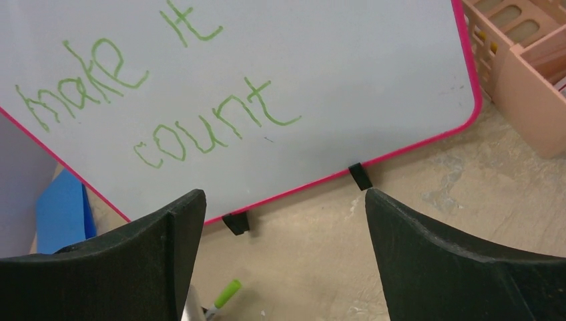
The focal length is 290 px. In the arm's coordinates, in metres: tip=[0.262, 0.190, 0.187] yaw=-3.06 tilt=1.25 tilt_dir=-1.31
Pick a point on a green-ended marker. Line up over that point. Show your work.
Green-ended marker: at (230, 289)
Going straight down, the gripper lands at: (371, 225)
Error right in the image: about -0.155 m
Error up in the image: about -0.065 m
Image right, in the arm's axes = (cos(yaw), sin(yaw)) = (cos(-3.06), sin(-3.06)) = (-0.997, -0.082)
Image up, in the arm's axes = (-sin(yaw), cos(yaw)) = (0.082, -0.997)
Move = error right * image right + error up * image up = -0.155 * (-0.997, -0.082) + (-0.065) * (0.082, -0.997) = (0.149, 0.078) m
New position = tip + move = (0.262, 0.190) + (0.149, 0.078) = (0.411, 0.268) m
Distance to move = sqrt(0.149^2 + 0.078^2) = 0.168 m
Lined up before moving (within 0.02 m)? 0.168 >= 0.02, so no
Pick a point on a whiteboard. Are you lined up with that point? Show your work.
Whiteboard: at (227, 97)
Going straight down, the gripper lands at: (371, 225)
Error right in the image: about -0.088 m
Error up in the image: about 0.109 m
Image right, in the arm's axes = (cos(yaw), sin(yaw)) = (cos(-3.06), sin(-3.06)) = (-0.997, -0.082)
Image up, in the arm's axes = (-sin(yaw), cos(yaw)) = (0.082, -0.997)
Move = error right * image right + error up * image up = -0.088 * (-0.997, -0.082) + 0.109 * (0.082, -0.997) = (0.097, -0.101) m
New position = tip + move = (0.262, 0.190) + (0.097, -0.101) = (0.359, 0.089) m
Distance to move = sqrt(0.097^2 + (-0.101)^2) = 0.140 m
Lined up (within 0.02 m)? 0.140 >= 0.02, so no
